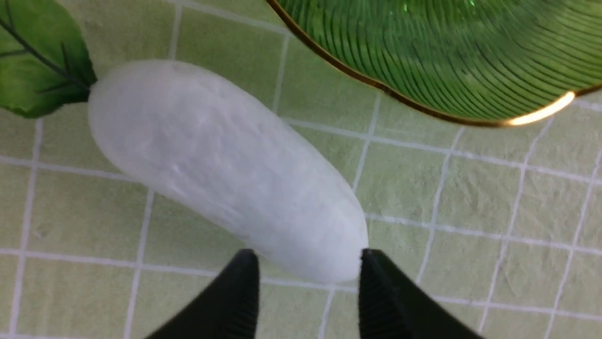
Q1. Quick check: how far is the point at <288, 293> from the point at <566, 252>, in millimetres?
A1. ~171 millimetres

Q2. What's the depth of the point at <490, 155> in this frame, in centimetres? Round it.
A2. ~23 centimetres

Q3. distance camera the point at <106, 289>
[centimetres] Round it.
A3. ~19 centimetres

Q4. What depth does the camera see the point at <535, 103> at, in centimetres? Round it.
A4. ~20 centimetres

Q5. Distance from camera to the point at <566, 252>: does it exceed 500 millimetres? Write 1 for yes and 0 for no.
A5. 0

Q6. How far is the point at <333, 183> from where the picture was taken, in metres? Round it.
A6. ~0.17 metres

